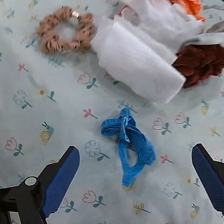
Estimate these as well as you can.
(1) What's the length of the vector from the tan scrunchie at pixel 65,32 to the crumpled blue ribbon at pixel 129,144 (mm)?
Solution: about 156 mm
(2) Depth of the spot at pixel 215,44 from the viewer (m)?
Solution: about 0.158 m
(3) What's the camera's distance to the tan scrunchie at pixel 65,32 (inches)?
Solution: about 7.4 in
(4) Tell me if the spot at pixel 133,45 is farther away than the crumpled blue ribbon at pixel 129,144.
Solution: no
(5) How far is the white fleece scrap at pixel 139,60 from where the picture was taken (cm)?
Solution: about 14.8 cm
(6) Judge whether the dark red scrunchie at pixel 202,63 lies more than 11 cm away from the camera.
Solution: yes
